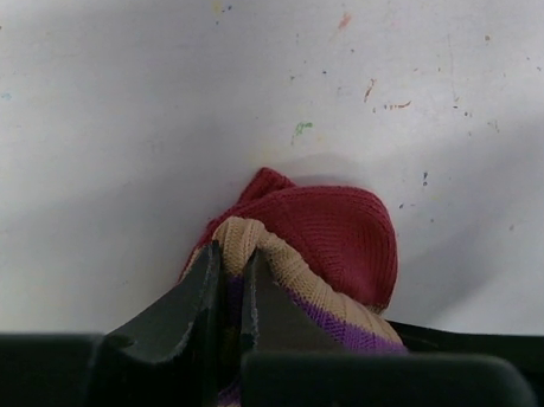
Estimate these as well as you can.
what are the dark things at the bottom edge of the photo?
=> the gripper's fingers
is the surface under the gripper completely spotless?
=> no, it has small colored specks and marks
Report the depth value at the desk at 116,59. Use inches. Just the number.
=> 5.2
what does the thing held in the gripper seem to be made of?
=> it looks like it's made of soft knitted fabric.
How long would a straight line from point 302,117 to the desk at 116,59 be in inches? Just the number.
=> 2.6
